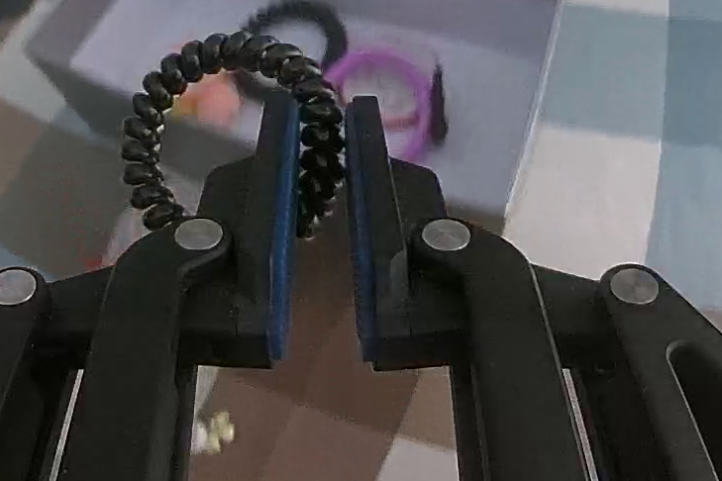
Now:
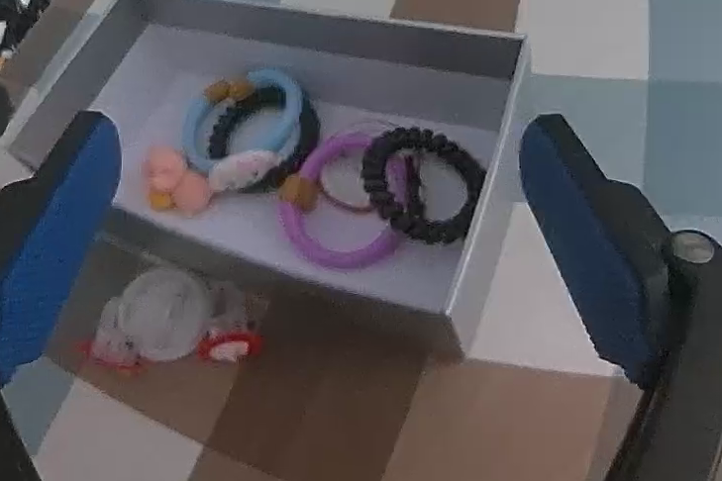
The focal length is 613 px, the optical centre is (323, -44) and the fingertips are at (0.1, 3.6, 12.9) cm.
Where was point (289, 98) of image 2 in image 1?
[316, 9]
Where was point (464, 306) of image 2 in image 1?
[514, 206]
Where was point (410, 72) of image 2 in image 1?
out of view
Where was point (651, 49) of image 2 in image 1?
out of view
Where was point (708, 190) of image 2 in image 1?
out of view
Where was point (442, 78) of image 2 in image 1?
out of view
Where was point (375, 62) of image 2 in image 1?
out of view
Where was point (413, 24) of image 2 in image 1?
out of view
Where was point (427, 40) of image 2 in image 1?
out of view
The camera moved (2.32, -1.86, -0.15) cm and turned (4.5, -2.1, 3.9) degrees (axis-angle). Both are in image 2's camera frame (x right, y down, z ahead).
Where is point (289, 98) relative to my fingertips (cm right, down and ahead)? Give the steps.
Same point in image 1: (316, 9)
Lens distortion: small
Corrected for the turn = (316, 9) rotated by (-4.5, 2.1, -3.9) degrees = (344, 58)
Parallax in x = 344 - 289 = 55 px
Pixels from centre = 344 - 323 = 21 px
Depth = (focal length · move right - pixels from centre · move ahead) / parallax = (613 · 2.32 - 21 · (-0.15)) / 55 = (1422.16 - (-3.15)) / 55 = 1425.31 / 55 = 25.9 cm
Right of the camera = (x - centre x) · depth / focal length = (289 - 323) · 25.9 / 613 = -1.4 cm
Down from the camera = (y - centre y) · depth / focal length = (98 - (-44)) · 25.9 / 613 = 6.0 cm
From the fingertips = (right, down, depth) - fingertips = (-1.4, 6.0, 25.9) - (0.1, 3.6, 12.9) = (-1.5, 2.4, 13.0) cm
Between the fingers? no
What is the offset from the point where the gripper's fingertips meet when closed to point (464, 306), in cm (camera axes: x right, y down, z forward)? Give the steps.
Same point in image 1: (514, 206)
Lens distortion: large, but it has little effect on this depth
Corrected for the turn = (514, 206) rotated by (-4.5, 2.1, -3.9) degrees = (565, 253)
Parallax in x = 565 - 464 = 101 px
Pixels from centre = 565 - 323 = 242 px
Depth = (focal length · move right - pixels from centre · move ahead) / parallax = (613 · 2.32 - 242 · (-0.15)) / 101 = (1422.16 - (-36.3)) / 101 = 1458.46 / 101 = 14.4 cm
Right of the camera ≈ 3.9 cm
Down from the camera ≈ 9.5 cm
From the fingertips = (right, down, depth) - fingertips = (3.9, 9.5, 14.4) - (0.1, 3.6, 12.9) = (3.8, 5.9, 1.5) cm
Between the fingers? no
